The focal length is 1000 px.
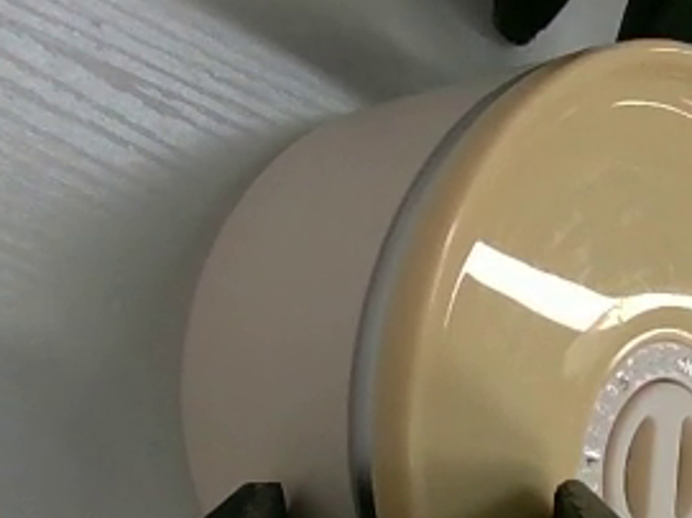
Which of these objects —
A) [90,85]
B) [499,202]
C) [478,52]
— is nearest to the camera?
[499,202]

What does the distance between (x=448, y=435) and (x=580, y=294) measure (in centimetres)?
3.2

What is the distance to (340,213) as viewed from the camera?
0.145m

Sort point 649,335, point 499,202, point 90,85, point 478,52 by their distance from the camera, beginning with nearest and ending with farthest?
point 499,202
point 649,335
point 90,85
point 478,52

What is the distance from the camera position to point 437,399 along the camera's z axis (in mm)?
126

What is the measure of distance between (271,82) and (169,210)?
0.033m

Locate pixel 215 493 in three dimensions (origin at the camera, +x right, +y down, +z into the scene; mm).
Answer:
(-23, 41, 172)

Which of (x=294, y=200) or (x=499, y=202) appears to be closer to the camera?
(x=499, y=202)

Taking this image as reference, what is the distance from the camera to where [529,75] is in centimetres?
14.0

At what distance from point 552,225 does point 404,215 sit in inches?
0.90

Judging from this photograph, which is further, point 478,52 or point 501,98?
point 478,52

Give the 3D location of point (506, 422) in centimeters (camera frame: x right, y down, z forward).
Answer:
(2.2, 2.2, 13.4)

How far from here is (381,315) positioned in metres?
0.126

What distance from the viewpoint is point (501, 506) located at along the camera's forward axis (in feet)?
0.436

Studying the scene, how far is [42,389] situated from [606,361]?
0.300 ft

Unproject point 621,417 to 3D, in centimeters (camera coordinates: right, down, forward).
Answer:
(4.2, 2.4, 14.9)

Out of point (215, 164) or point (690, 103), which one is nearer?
point (690, 103)

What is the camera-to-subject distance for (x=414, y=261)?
126 mm

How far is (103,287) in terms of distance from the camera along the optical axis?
0.173 meters

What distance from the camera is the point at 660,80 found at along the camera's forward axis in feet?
0.494

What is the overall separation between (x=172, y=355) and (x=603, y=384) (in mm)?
77

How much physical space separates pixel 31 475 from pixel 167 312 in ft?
0.120

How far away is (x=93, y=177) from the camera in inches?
6.81
